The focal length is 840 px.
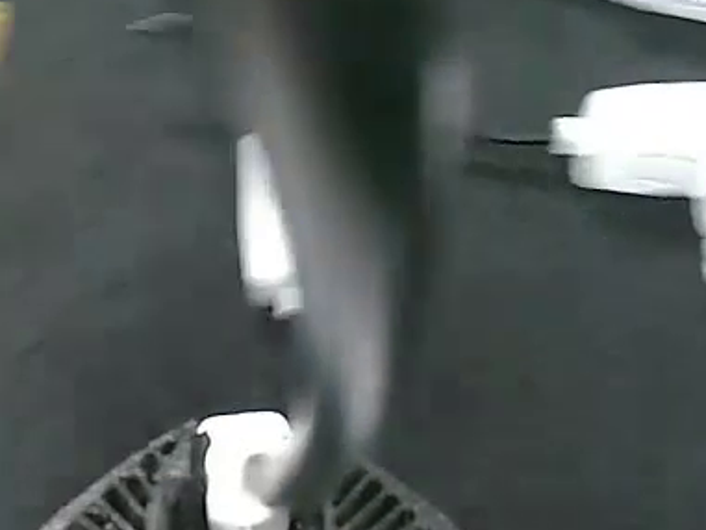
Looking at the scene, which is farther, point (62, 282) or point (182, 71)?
point (182, 71)

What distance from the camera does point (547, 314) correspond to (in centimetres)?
24.2

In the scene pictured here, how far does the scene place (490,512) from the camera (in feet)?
0.717

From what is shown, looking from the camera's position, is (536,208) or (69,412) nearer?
(69,412)

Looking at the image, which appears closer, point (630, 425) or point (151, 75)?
point (630, 425)

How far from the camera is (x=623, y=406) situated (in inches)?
9.11

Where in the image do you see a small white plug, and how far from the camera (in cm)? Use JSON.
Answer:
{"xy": [247, 510], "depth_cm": 11.6}

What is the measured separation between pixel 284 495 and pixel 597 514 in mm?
131

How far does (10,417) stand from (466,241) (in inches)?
5.45

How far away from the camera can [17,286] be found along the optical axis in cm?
23.9

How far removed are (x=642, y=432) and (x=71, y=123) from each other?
19.1 cm

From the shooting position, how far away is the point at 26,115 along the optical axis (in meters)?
0.263

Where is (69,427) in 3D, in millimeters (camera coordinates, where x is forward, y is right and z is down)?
(223, -77, 44)

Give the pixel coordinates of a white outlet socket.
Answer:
[265, 225]

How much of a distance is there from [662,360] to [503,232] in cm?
5.6

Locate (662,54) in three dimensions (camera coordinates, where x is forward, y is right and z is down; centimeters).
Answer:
(27.9, 9.7, -6.6)

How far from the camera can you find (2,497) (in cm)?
21.5

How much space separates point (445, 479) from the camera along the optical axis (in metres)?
0.222

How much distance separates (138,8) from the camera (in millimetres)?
281
